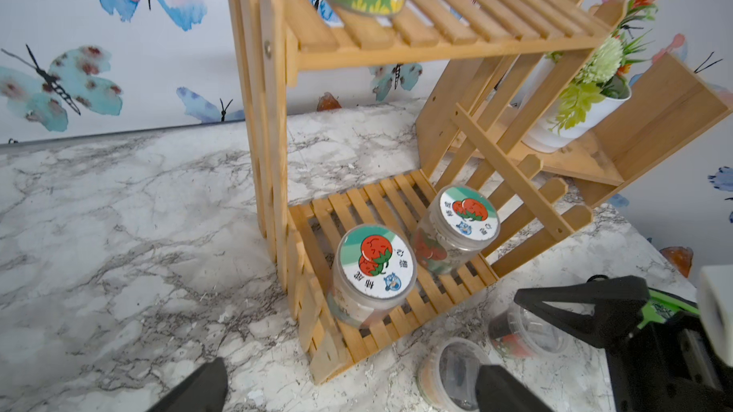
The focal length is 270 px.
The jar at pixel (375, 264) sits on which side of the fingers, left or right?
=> Should be right.
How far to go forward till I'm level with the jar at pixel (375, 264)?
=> I'd say 15.7 cm.
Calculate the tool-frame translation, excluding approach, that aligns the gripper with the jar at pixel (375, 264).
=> Move 2.4 cm to the right and 6.6 cm down.
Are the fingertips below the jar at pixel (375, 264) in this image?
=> Yes.
